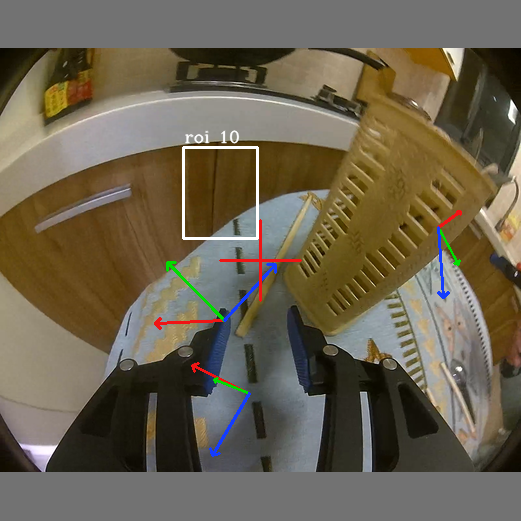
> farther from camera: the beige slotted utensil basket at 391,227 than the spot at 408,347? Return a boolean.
False
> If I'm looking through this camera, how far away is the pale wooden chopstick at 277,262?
17.4 cm.
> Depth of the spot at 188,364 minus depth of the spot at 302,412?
-3.5 cm.
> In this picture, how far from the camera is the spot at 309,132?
21.5 cm.
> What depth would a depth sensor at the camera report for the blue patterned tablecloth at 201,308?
13.6 cm.
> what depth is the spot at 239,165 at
23.6 cm.
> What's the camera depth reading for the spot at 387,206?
7.3 cm.
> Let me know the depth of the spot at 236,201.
28.8 cm.
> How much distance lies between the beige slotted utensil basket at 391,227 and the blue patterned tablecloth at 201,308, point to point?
12.7 cm.
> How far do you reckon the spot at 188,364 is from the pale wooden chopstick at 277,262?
11.9 cm.
